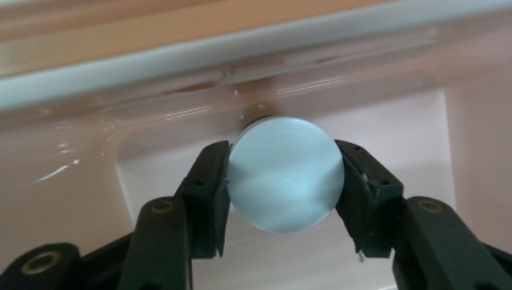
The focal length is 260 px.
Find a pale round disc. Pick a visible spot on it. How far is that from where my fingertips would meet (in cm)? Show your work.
Where the fingertips would meet: at (278, 162), depth ≈ 11.4 cm
Pale round disc: at (284, 175), depth ≈ 8.6 cm
Forward = object depth - fingertip depth = 8.6 - 11.4 = -2.8 cm
Right of the fingertips ≈ 0.0 cm
Down from the fingertips ≈ 0.3 cm
Total distance = sqrt(forward^2 + right^2 + down^2) = sqrt((-2.8)^2 + 0.0^2 + 0.3^2) = 2.8 cm
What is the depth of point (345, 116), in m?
0.16
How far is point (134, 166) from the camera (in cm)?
15.1
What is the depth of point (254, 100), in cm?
15.1
